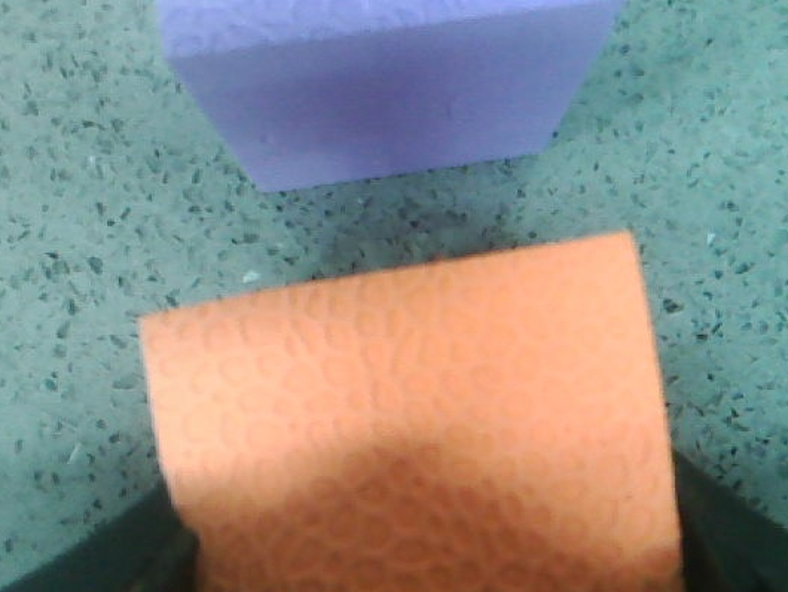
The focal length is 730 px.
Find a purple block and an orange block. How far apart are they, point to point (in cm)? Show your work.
Purple block: pixel (329, 85), depth ≈ 10.3 cm
Orange block: pixel (418, 470), depth ≈ 8.5 cm
Difference in the image plane ≈ 5.2 cm
Depth difference = 10.3 − 8.5 = 1.8 cm
Distance = √(difference in the image plane² + depth difference²) = √(5.2² + 1.8²) = 5.5 cm
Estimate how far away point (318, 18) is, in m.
0.09
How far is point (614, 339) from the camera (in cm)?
8.7
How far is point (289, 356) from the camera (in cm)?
8.6
